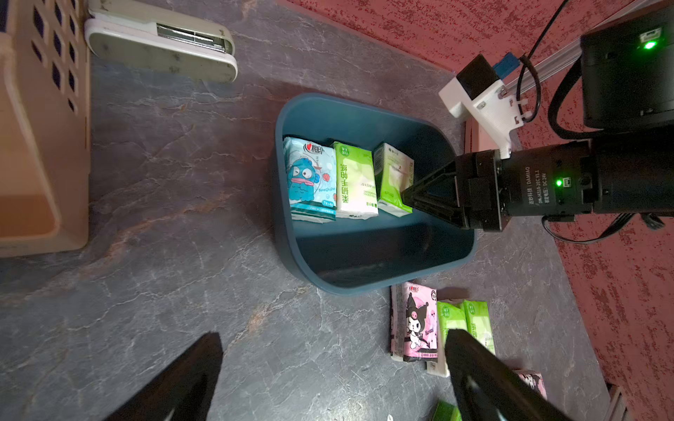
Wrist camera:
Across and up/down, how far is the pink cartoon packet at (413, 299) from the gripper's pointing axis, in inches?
right 3 and down 4
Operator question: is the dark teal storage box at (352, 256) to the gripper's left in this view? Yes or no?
No.
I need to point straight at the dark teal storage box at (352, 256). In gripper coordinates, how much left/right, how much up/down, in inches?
right 1 and down 3
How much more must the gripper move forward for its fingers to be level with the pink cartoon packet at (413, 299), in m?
0.13
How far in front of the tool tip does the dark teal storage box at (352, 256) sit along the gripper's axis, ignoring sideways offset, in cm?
15
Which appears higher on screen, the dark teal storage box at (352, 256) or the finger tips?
The dark teal storage box at (352, 256).
